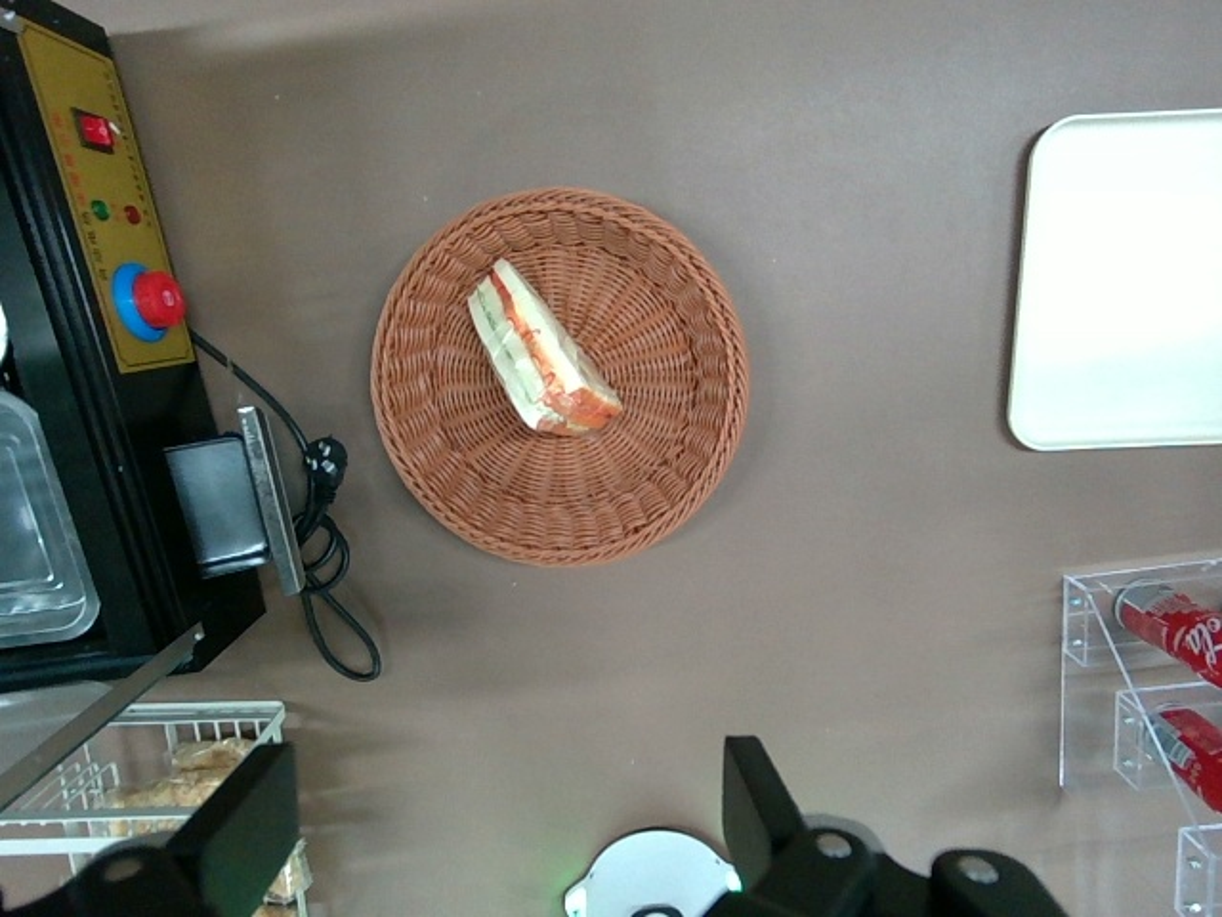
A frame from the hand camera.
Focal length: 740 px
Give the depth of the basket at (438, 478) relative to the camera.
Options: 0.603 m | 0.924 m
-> 0.603 m
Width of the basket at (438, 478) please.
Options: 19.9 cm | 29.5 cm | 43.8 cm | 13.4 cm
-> 29.5 cm
